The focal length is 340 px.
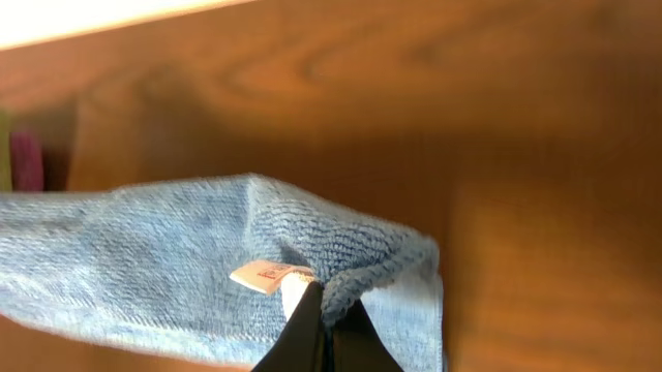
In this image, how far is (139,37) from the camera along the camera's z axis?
0.410 meters

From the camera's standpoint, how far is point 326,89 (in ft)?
1.014

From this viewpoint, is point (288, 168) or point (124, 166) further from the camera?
point (124, 166)

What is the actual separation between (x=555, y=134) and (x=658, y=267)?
10.1cm

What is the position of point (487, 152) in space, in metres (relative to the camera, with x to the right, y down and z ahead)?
(0.120, -0.024, 0.251)

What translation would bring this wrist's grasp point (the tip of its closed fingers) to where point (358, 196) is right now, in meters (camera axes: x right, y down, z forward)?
(0.025, -0.025, 0.175)

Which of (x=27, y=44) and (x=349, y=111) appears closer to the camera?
(x=349, y=111)

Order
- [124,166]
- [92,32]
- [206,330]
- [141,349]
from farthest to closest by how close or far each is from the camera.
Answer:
1. [92,32]
2. [124,166]
3. [141,349]
4. [206,330]

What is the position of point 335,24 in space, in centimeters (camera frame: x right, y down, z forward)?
(0.8, -15.7, 32.8)

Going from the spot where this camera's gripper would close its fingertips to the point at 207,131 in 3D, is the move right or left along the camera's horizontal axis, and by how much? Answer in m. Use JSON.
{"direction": "left", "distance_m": 0.120}

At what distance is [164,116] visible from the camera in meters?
0.357

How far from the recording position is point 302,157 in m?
0.295

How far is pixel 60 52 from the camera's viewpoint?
451 mm

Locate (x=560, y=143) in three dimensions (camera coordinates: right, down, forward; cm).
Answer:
(16.6, -3.0, 23.8)

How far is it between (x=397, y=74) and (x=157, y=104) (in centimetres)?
25.8

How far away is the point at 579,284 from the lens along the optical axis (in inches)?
8.30

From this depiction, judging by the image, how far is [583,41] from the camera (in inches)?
10.03

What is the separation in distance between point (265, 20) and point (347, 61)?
0.114 m

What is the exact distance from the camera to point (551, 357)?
8.04 inches

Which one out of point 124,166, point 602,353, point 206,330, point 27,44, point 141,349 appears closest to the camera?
point 602,353

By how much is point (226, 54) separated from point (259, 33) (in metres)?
0.042

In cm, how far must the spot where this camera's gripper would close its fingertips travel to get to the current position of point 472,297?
16.9

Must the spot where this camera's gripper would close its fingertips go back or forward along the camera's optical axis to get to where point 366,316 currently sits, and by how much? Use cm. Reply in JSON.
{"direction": "back", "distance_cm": 2.4}

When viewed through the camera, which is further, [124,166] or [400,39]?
[124,166]

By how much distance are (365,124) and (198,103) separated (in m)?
0.182

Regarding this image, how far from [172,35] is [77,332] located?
0.326m

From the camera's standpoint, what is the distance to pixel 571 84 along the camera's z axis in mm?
248
